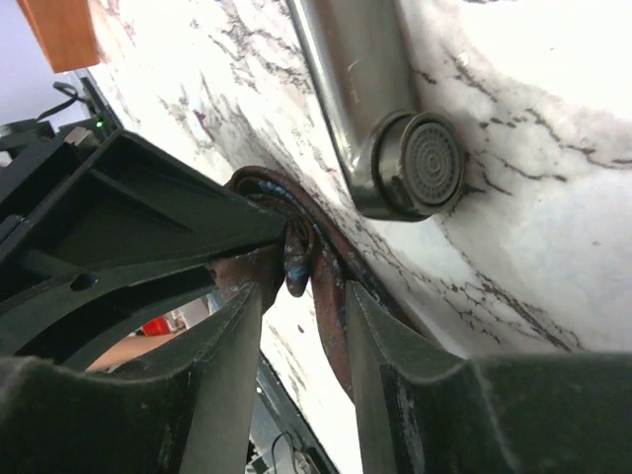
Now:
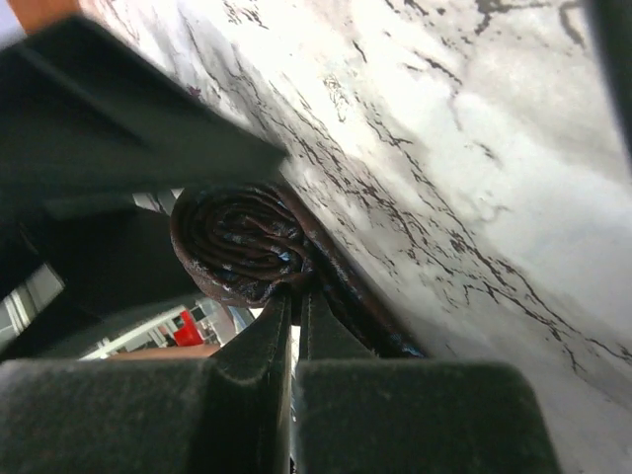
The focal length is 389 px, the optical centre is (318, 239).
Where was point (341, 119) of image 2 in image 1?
[300, 153]
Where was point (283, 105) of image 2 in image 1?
[267, 138]
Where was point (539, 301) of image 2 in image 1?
[392, 254]
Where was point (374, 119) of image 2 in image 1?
[318, 156]
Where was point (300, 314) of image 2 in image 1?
on the gripper
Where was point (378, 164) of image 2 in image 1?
[320, 180]
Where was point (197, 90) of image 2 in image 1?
[203, 115]
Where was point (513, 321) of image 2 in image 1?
[384, 267]
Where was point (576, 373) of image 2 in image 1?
[410, 291]
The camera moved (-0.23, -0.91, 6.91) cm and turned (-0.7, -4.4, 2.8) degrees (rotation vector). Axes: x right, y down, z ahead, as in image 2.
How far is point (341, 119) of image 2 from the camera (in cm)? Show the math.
Same point in image 1: (300, 153)
Lens distortion: small
Corrected for the turn = (300, 153) rotated by (0.7, 4.4, -2.8) degrees = (326, 148)
Shift in y = 148 − 119 = 29 px
Pixels from centre = 148 − 239 = -91 px
Depth = (focal length × move down − pixels from centre × move ahead) / shift = (389 × (-0.91) − (-91) × 6.91) / 29 = (-353.99 − (-628.81)) / 29 = 274.82 / 29 = 9.5 cm
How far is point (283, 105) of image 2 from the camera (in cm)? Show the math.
Same point in image 1: (267, 138)
Lens distortion: small
Corrected for the turn = (267, 138) rotated by (0.7, 4.4, -2.8) degrees = (292, 136)
Shift in y = 136 − 105 = 31 px
Pixels from centre = 136 − 239 = -103 px
Depth = (focal length × move down − pixels from centre × move ahead) / shift = (389 × (-0.91) − (-103) × 6.91) / 31 = (-353.99 − (-711.73)) / 31 = 357.74 / 31 = 11.5 cm
